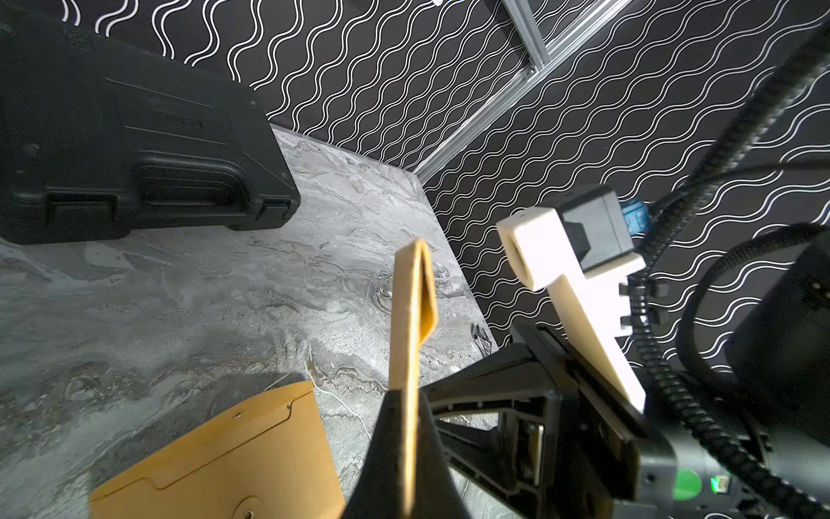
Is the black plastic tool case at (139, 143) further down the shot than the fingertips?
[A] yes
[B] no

B

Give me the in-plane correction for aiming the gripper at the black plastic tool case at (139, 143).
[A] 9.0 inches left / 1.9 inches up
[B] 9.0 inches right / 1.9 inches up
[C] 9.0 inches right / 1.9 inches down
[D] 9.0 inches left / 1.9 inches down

A

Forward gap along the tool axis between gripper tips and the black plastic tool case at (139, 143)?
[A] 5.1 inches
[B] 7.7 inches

B

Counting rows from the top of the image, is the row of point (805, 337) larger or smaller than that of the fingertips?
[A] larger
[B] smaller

B

